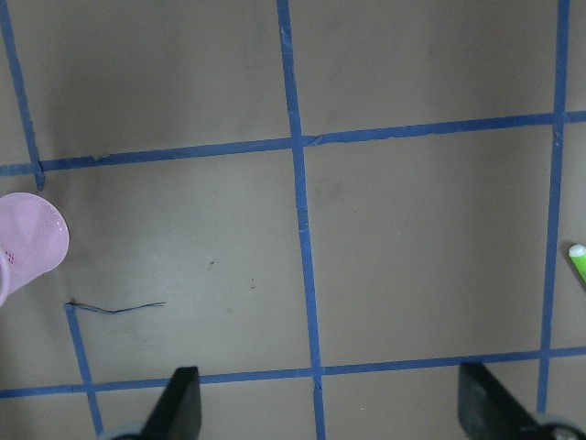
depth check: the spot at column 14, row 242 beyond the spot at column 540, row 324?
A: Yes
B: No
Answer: B
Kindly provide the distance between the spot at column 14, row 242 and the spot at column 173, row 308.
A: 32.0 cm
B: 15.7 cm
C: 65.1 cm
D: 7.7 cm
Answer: B
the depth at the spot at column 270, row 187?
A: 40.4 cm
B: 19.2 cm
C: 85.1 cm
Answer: A
